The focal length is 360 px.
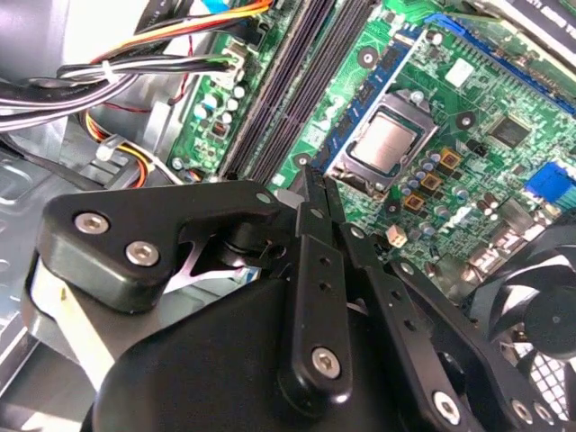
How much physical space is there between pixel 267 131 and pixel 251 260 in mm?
136

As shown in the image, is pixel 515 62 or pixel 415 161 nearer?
pixel 515 62

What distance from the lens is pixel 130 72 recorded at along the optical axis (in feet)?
0.529

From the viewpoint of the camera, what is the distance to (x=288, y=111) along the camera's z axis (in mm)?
218

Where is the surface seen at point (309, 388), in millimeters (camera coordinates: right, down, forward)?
(4, 30, 60)

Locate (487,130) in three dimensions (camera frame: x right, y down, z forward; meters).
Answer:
(0.128, -0.053, 0.226)

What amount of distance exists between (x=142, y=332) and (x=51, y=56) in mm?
231

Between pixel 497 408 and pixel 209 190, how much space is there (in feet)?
0.303

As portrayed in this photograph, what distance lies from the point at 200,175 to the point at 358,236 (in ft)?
0.486

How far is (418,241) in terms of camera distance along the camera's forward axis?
0.903ft

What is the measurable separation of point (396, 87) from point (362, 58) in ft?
0.089

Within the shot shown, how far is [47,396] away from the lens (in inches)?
7.84

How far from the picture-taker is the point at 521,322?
0.203 meters

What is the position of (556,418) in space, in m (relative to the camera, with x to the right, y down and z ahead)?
(0.065, 0.049, 0.085)

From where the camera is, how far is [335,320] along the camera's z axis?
0.251 feet

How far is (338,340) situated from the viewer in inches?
2.82

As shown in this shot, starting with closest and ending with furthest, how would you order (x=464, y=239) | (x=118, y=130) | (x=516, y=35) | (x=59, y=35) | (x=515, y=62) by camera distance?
1. (x=516, y=35)
2. (x=515, y=62)
3. (x=59, y=35)
4. (x=118, y=130)
5. (x=464, y=239)

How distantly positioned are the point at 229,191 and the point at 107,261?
0.161 feet

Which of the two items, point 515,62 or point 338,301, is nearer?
point 338,301

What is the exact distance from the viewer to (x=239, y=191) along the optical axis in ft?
0.379

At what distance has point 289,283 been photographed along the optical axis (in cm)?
8.9

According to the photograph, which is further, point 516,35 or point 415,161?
point 415,161

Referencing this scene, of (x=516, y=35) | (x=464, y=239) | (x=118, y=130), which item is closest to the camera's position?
(x=516, y=35)
